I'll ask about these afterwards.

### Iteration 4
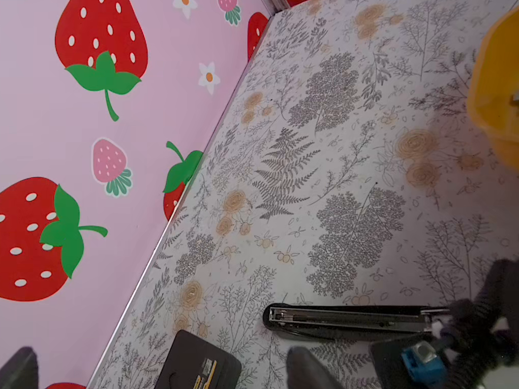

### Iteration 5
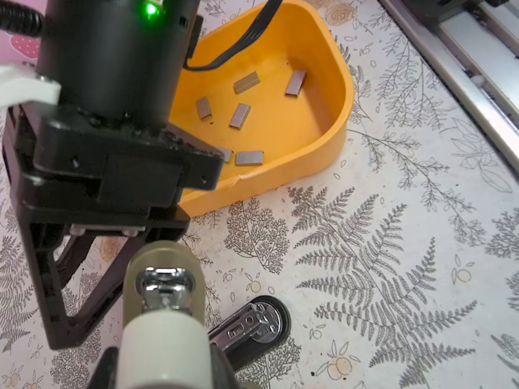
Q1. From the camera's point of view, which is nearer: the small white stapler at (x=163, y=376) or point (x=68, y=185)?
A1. That would be the small white stapler at (x=163, y=376).

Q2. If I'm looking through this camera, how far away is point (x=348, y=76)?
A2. Maybe 28.1cm.

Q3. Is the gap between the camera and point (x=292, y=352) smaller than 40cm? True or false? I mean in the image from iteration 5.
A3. true

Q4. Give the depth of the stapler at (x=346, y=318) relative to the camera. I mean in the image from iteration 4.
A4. That's 34.9cm.

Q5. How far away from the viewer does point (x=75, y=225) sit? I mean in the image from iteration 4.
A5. Looks like 48.7cm.

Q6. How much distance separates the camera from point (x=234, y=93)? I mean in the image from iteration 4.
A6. About 73.1cm from the camera.

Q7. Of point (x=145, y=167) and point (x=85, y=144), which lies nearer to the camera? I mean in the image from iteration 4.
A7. Point (x=85, y=144), by the look of it.

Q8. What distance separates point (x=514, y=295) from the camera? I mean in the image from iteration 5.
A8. Roughly 27.4cm from the viewpoint.

